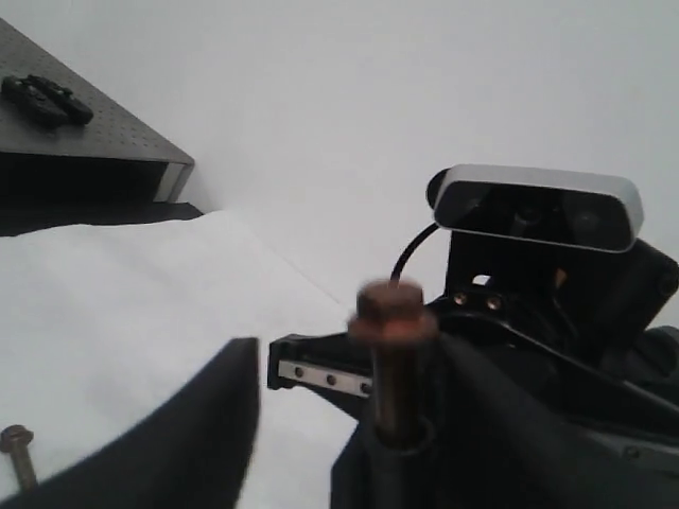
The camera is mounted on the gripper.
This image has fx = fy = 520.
From the lens, the surface at (475,226) is about 18.8 cm away.
From the lens, the surface at (351,224) is about 77.6 cm away.
From the lens, the surface at (10,450) is about 32.7 cm away.
From the lens, the surface at (653,24) is about 60.9 cm away.
From the lens, the surface at (173,104) is about 86.6 cm away.
From the lens, the surface at (196,270) is about 66.0 cm away.
The scene depth at the surface at (294,54) is 77.7 cm.
The actual distance between the surface at (653,24) and the surface at (475,226) is close to 57.4 cm.
